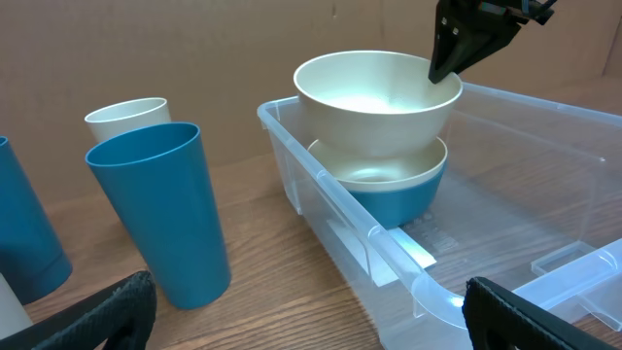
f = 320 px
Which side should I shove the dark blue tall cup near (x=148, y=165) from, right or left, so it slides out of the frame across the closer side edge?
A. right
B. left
A. right
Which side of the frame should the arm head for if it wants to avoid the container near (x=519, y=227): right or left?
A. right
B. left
B. left
